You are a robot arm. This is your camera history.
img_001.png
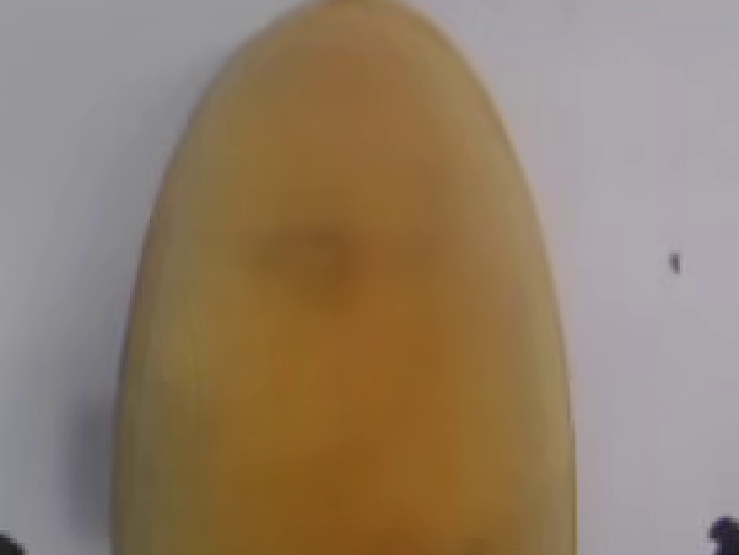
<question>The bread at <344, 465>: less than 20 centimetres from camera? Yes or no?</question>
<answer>Yes</answer>
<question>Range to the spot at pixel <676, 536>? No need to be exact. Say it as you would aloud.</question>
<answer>Twenty centimetres</answer>
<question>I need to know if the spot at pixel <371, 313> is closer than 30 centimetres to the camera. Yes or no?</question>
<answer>Yes</answer>
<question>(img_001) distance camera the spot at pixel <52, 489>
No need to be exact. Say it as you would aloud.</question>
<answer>Nineteen centimetres</answer>
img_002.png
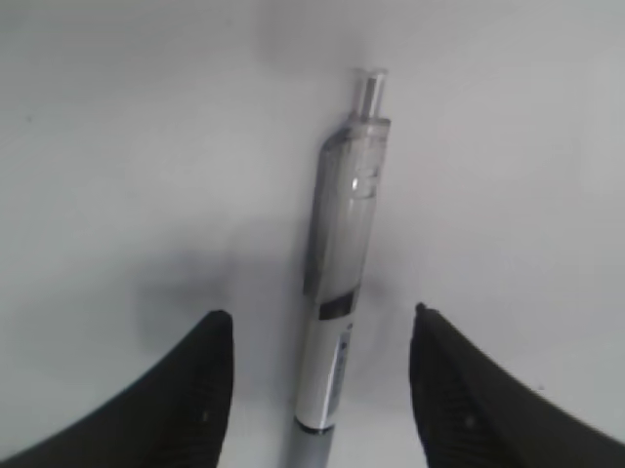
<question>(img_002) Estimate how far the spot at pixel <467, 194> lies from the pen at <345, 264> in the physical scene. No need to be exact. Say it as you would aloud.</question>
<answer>Four centimetres</answer>
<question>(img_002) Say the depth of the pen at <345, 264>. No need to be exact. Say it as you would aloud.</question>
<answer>Twelve centimetres</answer>
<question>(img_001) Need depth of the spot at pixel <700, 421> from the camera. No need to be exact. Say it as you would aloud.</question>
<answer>Twenty centimetres</answer>
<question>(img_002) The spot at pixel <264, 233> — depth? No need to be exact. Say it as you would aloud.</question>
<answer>Twelve centimetres</answer>
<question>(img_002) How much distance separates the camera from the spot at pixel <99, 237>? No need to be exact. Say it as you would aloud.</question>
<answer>Twelve centimetres</answer>
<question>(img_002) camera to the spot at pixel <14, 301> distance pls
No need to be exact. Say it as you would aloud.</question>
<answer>Thirteen centimetres</answer>
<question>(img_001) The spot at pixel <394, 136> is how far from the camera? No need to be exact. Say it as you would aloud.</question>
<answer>Thirteen centimetres</answer>
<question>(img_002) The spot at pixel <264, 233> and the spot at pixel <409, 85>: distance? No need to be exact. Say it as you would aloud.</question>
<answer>Five centimetres</answer>
